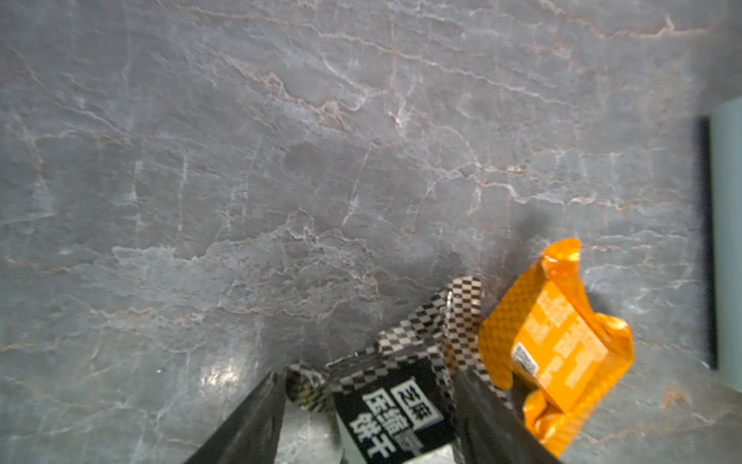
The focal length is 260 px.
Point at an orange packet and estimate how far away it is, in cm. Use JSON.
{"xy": [570, 347], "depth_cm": 10.3}
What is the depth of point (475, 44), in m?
0.112
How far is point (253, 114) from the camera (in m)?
0.098
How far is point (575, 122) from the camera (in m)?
0.122
